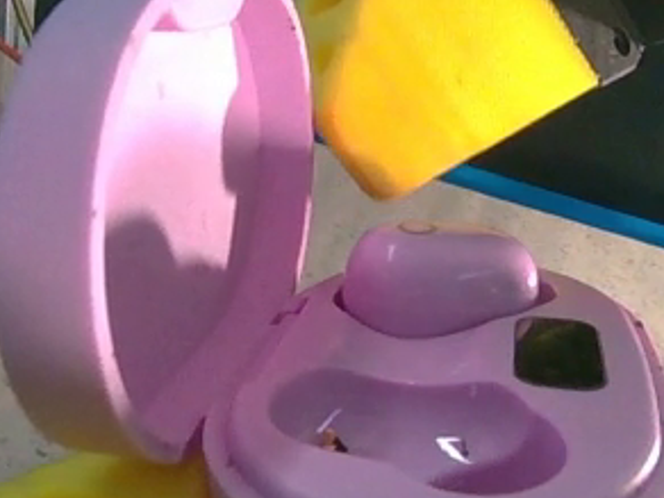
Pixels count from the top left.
> i need the depth for the point at (455, 440)
Use metres. Format: JSON
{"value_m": 0.079}
> Can you tell how far the lid near (148, 205) is from the camera? Use metres. Format: JSON
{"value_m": 0.082}
> Would you say the point at (189, 233) sits under 0.06 meters away from the camera? Format: JSON
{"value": false}
> Compare the depth of the point at (649, 121) and the point at (503, 296). Which is farther? Format: JSON
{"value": "point at (649, 121)"}
> For this image, is the point at (403, 453) less than 0.2 meters away from the camera? Format: JSON
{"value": true}
> quick q: the point at (51, 280) farther from cam than the point at (574, 148)? Format: JSON
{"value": false}
